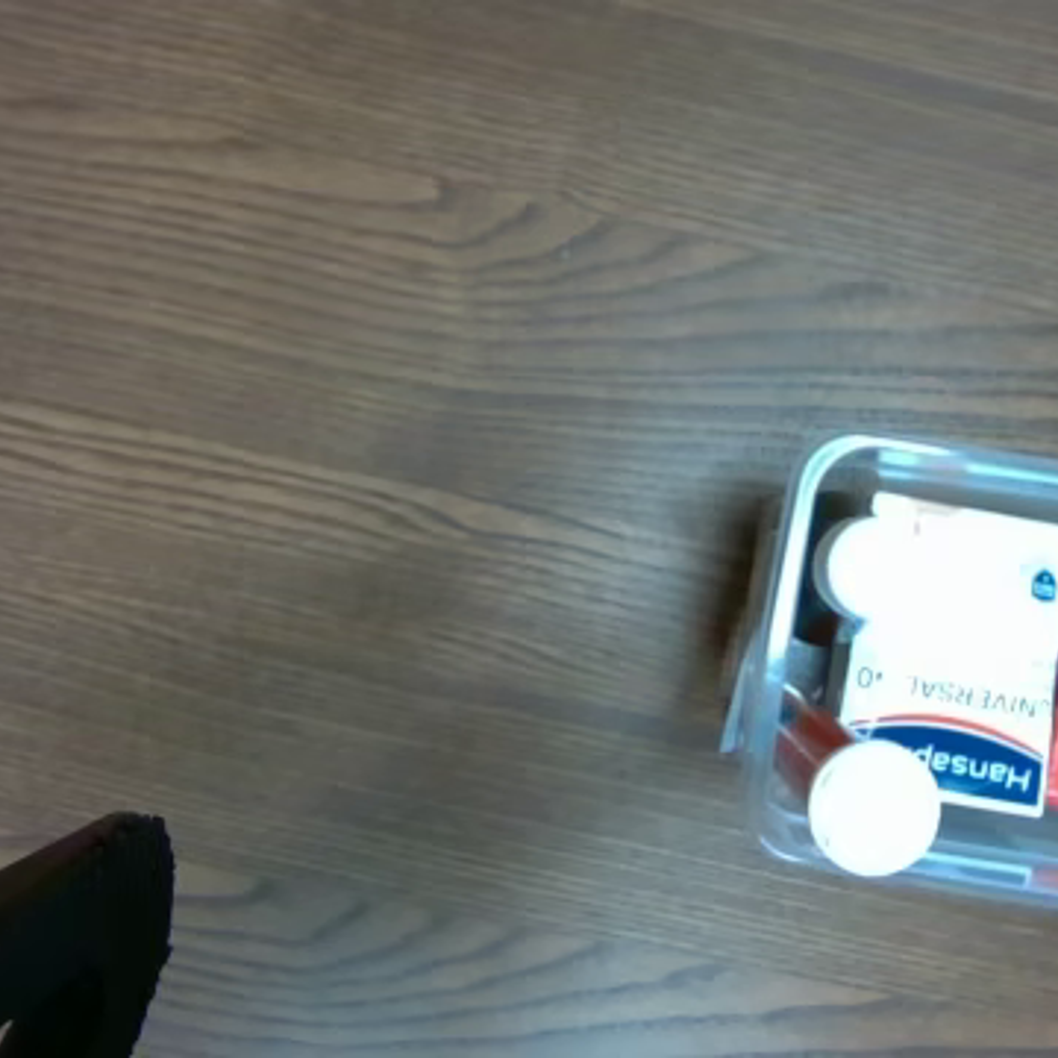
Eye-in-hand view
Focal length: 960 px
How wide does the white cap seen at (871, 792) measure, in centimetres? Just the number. 3.3
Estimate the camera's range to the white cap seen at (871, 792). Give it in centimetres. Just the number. 24.2
